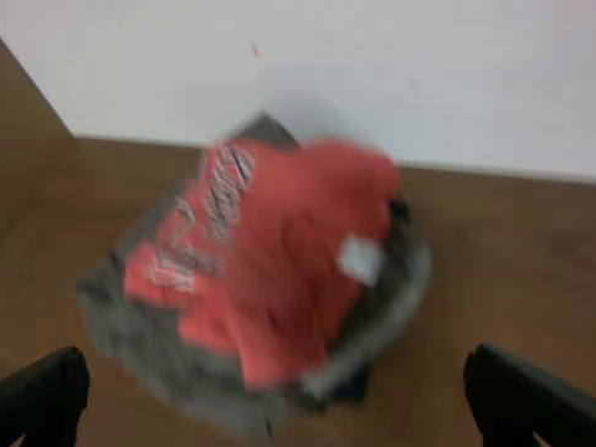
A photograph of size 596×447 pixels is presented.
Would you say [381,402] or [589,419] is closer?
[589,419]

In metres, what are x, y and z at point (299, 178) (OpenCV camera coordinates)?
(0.001, -0.043, 0.383)

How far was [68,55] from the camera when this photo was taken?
508 mm

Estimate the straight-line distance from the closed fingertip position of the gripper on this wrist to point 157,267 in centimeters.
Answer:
26.3

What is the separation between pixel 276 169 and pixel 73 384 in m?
0.32

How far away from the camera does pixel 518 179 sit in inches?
21.13

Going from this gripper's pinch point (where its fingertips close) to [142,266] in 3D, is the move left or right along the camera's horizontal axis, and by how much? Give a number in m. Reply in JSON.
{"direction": "left", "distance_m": 0.128}

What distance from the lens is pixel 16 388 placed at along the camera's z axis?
0.07 m

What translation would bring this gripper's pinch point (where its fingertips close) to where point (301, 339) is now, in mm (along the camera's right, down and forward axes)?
(8, 53, 207)

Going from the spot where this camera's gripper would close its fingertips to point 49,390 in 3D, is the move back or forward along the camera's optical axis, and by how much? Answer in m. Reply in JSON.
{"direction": "back", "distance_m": 0.018}

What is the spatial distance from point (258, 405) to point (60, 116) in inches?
21.92

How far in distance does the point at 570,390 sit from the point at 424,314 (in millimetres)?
393

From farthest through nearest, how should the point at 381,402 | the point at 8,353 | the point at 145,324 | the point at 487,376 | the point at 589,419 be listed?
the point at 8,353
the point at 381,402
the point at 145,324
the point at 487,376
the point at 589,419

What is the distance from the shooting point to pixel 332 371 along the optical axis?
0.32 m

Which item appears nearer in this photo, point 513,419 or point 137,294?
point 513,419

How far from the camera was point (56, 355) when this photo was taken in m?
0.08

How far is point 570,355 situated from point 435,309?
133 mm

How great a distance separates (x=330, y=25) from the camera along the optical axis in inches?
16.36

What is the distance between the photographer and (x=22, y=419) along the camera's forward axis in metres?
0.07

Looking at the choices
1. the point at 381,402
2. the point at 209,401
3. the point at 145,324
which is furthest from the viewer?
the point at 381,402

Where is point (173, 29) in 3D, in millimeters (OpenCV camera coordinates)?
(-143, -222, 452)

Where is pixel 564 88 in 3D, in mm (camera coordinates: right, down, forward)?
(276, -140, 428)

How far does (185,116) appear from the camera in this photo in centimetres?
56.7

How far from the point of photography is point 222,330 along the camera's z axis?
0.31 m

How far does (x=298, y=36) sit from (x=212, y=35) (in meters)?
0.10

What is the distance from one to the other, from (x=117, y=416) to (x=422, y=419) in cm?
30.9
